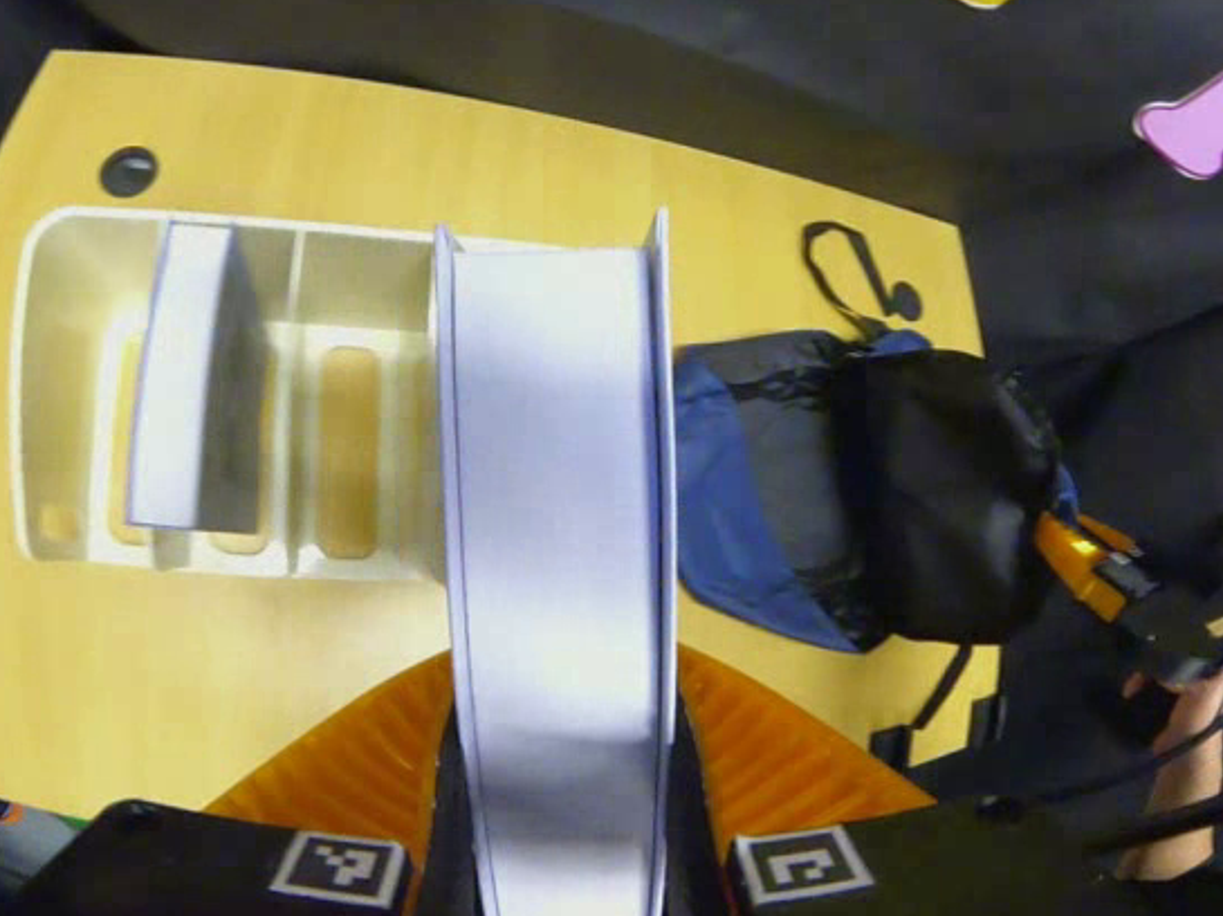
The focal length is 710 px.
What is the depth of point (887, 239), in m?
0.789
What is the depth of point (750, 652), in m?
0.576
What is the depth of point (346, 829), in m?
0.070
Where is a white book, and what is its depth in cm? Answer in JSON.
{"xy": [553, 315], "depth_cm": 12.2}
